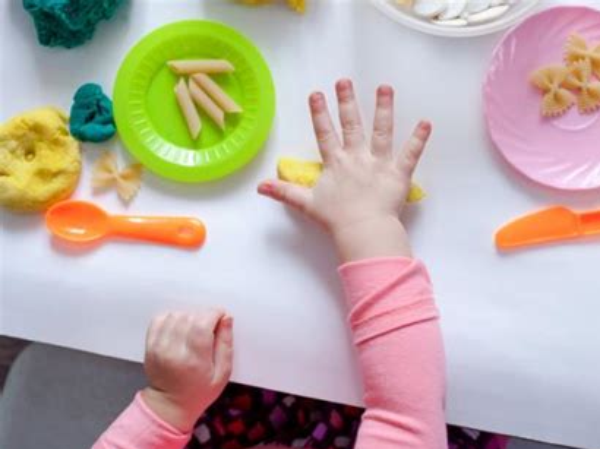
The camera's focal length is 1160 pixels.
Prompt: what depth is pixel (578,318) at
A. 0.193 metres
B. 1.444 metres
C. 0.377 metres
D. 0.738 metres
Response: D

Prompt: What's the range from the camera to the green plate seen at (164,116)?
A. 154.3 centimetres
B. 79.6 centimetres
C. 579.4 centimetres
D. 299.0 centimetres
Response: B

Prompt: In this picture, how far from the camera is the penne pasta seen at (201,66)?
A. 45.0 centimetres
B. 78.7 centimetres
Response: B

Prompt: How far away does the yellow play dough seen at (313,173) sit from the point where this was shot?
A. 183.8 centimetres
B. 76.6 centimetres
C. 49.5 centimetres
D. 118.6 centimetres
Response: B

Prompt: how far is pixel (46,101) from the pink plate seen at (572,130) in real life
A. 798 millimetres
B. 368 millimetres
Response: B

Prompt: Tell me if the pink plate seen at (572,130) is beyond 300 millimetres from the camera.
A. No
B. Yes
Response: B

